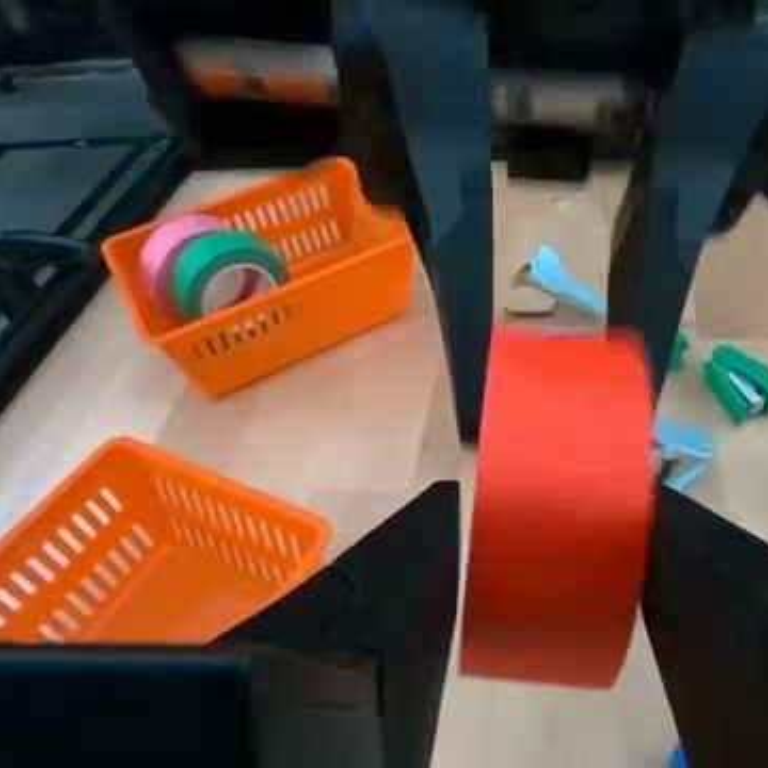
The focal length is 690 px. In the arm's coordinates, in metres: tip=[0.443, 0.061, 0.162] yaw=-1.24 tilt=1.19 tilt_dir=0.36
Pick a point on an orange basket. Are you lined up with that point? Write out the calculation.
Orange basket: at (350, 272)
Where the gripper would land if lowered vertically: (543, 511)
Gap right in the image ≈ -0.086 m
Gap up in the image ≈ 0.241 m
Image right, in the arm's axes = (cos(yaw), sin(yaw)) = (cos(-1.24), sin(-1.24)) = (0.325, -0.946)
Image up, in the arm's axes = (-sin(yaw), cos(yaw)) = (0.946, 0.325)
Move = gap right × image right + gap up × image up = -0.086 × (0.325, -0.946) + 0.241 × (0.946, 0.325) = (0.200, 0.160) m
Target = tip + move = (0.443, 0.061) + (0.200, 0.160) = (0.643, 0.221) m
Distance to move = √(0.200² + 0.160²) = 0.256 m
Lined up (within 0.02 m)? 0.256 ≥ 0.02, so no
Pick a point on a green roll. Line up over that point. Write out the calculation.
Green roll: at (218, 254)
Where the gripper would land if lowered vertically: (543, 511)
Gap right in the image ≈ -0.157 m
Gap up in the image ≈ 0.251 m
Image right, in the arm's axes = (cos(yaw), sin(yaw)) = (cos(-1.24), sin(-1.24)) = (0.325, -0.946)
Image up, in the arm's axes = (-sin(yaw), cos(yaw)) = (0.946, 0.325)
Move = gap right × image right + gap up × image up = -0.157 × (0.325, -0.946) + 0.251 × (0.946, 0.325) = (0.186, 0.230) m
Target = tip + move = (0.443, 0.061) + (0.186, 0.230) = (0.629, 0.291) m
Distance to move = √(0.186² + 0.230²) = 0.296 m
Lined up before the move (within 0.02 m)? 0.296 ≥ 0.02, so no
